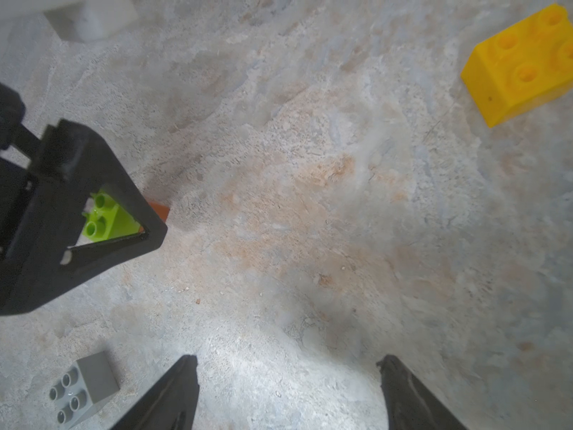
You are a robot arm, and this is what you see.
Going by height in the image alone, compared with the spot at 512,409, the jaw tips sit higher.
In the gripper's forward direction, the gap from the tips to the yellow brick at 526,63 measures 59 millimeters.
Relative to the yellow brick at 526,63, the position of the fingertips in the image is lower.
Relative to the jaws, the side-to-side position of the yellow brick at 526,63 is 101 millimeters right.
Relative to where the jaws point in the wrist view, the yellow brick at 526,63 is 100 millimeters up.
